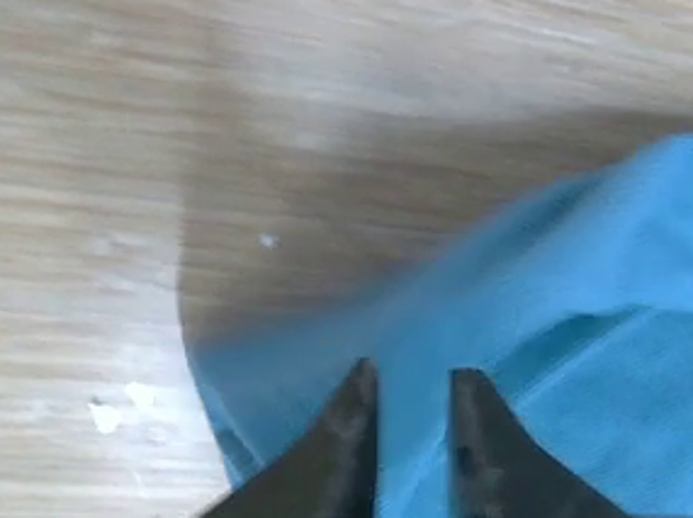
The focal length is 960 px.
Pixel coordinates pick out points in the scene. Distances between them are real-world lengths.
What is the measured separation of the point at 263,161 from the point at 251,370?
5.3 cm

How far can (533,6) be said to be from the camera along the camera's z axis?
243 millimetres

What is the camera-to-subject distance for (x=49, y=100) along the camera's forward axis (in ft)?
0.741

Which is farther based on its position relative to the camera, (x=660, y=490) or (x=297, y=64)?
(x=660, y=490)

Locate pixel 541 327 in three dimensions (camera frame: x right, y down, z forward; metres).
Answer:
(0.052, 0.018, 0.249)

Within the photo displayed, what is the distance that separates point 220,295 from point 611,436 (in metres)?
0.119

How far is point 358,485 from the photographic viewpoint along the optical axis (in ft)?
0.311

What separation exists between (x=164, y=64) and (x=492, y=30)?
8.2 cm

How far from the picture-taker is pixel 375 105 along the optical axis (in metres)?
0.242

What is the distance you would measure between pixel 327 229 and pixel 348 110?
0.031m

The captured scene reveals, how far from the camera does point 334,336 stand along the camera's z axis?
250mm

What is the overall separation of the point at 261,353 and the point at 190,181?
47 mm

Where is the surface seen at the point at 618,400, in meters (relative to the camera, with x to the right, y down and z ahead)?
(0.079, 0.041, 0.269)

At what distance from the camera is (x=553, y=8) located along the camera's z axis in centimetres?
24.5

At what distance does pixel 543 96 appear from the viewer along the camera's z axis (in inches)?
9.87

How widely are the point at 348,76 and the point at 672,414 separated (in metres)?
0.136

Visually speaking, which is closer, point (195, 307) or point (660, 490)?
point (195, 307)

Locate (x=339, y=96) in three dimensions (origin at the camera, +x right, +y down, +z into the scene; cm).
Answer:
(-0.1, -4.1, 24.0)

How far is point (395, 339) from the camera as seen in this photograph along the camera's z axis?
24.7cm

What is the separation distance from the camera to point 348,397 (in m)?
0.126
